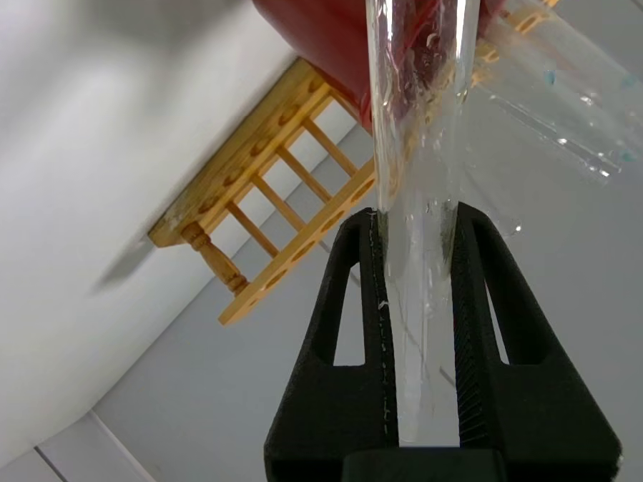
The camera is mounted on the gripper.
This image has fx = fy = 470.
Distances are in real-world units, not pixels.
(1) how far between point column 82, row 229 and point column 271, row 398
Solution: 0.370 m.
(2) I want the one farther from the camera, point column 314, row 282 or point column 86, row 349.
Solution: Point column 314, row 282.
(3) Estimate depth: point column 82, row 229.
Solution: 0.282 m.
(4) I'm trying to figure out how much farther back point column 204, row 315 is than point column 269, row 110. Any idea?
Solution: 0.293 m.
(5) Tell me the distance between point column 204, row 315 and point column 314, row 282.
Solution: 0.152 m.
